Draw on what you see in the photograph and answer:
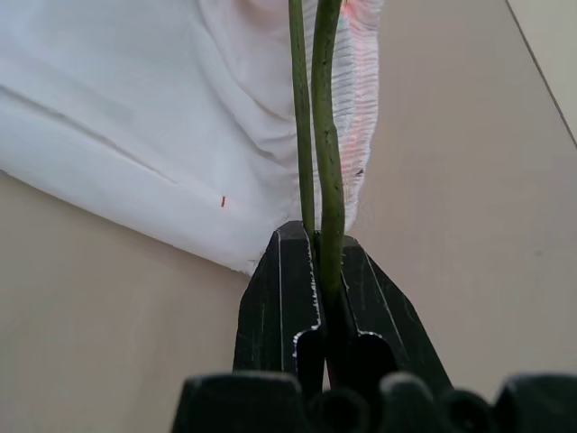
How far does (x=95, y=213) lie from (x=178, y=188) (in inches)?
1.38

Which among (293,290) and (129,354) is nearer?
(293,290)

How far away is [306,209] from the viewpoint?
0.300 feet

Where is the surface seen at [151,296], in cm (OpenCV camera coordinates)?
(-5.4, 3.4, 14.6)

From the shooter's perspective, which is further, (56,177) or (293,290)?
(56,177)

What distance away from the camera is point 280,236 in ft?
0.255

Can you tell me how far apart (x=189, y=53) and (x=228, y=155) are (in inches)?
2.34

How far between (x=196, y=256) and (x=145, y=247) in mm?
21

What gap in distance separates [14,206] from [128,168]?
0.045 m

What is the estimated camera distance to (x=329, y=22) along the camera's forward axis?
6.5 centimetres

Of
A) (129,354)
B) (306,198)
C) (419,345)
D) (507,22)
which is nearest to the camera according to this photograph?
(419,345)

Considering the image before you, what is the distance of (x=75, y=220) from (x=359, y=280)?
5.06 inches

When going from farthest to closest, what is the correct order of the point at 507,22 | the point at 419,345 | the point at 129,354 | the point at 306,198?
1. the point at 507,22
2. the point at 129,354
3. the point at 306,198
4. the point at 419,345

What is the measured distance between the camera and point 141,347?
0.460 ft

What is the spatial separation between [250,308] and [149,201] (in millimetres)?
104

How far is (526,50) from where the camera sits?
0.263m

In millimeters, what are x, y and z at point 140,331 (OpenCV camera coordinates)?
(-57, 47, 141)

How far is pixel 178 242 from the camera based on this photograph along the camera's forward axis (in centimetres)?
15.2

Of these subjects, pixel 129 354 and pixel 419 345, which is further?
pixel 129 354

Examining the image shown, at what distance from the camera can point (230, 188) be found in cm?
15.3

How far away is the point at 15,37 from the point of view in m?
0.161

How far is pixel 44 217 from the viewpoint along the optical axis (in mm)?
144

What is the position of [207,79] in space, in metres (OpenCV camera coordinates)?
(-0.035, -0.061, 0.164)
